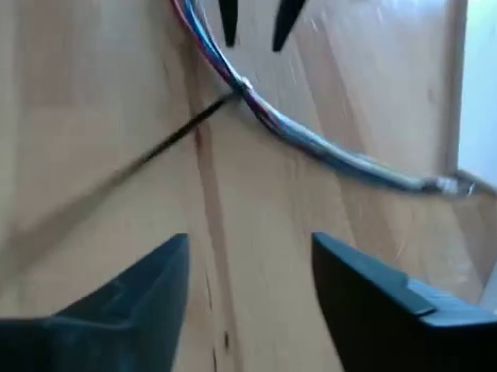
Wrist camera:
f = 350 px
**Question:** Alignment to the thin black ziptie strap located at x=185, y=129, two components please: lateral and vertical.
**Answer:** 3.2cm to the left, 2.0cm up

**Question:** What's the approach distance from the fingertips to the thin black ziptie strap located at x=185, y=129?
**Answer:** 10.1cm

